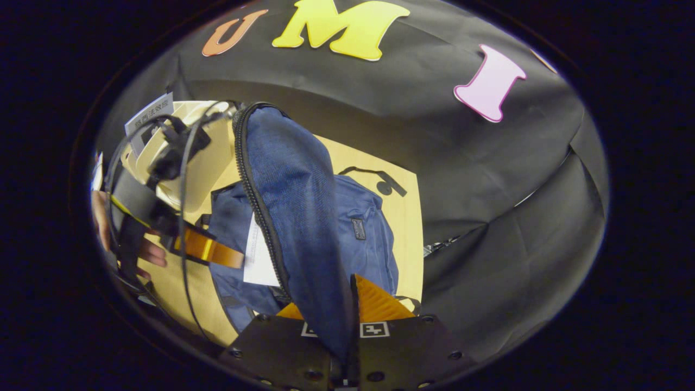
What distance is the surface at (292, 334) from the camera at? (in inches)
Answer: 2.4
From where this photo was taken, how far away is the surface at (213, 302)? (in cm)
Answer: 23.9
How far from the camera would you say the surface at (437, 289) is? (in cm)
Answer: 68.8
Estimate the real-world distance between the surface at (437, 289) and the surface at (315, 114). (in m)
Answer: 0.963
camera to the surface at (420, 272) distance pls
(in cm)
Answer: 41.3
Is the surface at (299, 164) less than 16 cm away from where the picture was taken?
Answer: Yes.
